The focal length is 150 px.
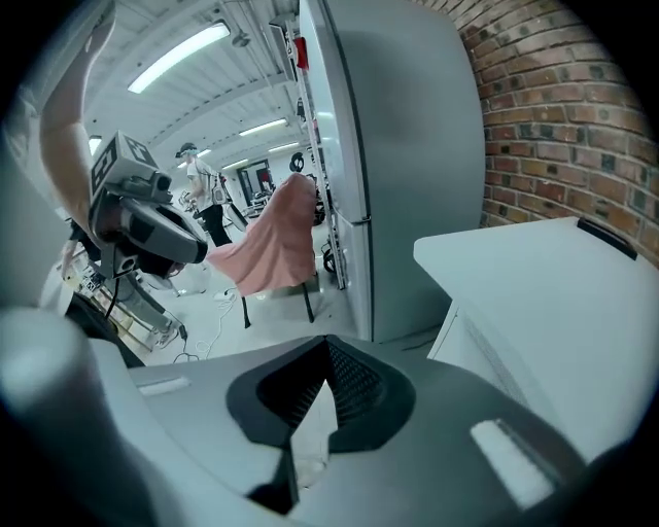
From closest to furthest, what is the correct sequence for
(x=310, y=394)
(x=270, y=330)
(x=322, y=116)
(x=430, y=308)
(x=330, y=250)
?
(x=310, y=394)
(x=322, y=116)
(x=430, y=308)
(x=270, y=330)
(x=330, y=250)

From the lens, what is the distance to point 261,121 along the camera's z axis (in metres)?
3.281

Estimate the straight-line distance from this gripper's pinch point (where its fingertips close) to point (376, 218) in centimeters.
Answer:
40.1

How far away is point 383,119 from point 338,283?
3.959 feet

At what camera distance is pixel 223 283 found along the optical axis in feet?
5.820

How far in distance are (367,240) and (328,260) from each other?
1090 millimetres

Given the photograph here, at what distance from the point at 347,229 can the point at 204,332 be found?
57.43 inches

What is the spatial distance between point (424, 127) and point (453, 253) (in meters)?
0.443

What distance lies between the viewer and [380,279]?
1.784ft

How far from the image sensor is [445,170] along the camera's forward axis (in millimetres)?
377

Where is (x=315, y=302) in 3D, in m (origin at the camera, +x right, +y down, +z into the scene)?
(-0.087, 0.334, 1.211)

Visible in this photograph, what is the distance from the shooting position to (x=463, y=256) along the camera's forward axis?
0.385ft

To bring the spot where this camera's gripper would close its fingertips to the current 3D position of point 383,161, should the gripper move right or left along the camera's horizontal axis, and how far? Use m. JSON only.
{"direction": "right", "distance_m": 0.158}

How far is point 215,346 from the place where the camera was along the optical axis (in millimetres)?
939

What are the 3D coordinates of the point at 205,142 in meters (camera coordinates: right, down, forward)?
(-3.765, -3.662, 3.418)

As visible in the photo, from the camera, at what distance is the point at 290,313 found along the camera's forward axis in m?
1.148

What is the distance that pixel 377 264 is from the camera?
1.674 ft

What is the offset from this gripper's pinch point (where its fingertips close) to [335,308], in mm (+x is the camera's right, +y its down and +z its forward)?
(70, 299, 1002)

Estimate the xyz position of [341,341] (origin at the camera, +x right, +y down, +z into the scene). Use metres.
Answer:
(0.010, 0.054, 0.096)

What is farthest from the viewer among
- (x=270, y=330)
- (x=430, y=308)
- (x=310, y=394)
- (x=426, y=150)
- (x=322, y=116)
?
(x=270, y=330)

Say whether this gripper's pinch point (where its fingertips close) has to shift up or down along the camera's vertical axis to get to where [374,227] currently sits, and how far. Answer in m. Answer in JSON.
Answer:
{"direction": "up", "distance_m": 0.149}

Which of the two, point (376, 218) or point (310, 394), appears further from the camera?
point (376, 218)

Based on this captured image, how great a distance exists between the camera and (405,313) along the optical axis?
66.0 cm

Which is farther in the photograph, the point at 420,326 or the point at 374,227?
the point at 420,326

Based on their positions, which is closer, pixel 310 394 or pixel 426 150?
pixel 310 394

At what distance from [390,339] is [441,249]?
31.17 inches

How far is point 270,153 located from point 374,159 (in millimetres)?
4926
